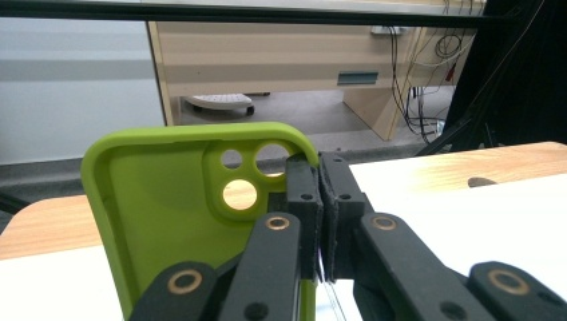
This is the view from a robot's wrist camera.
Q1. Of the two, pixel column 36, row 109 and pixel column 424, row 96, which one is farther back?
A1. pixel column 424, row 96

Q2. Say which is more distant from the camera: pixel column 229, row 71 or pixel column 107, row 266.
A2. pixel column 229, row 71

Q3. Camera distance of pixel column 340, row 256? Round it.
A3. about 8 centimeters

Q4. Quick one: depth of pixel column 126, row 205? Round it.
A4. about 11 centimeters

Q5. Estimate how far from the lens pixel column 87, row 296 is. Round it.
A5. about 21 centimeters

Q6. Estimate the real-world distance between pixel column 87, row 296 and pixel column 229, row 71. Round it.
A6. about 116 centimeters

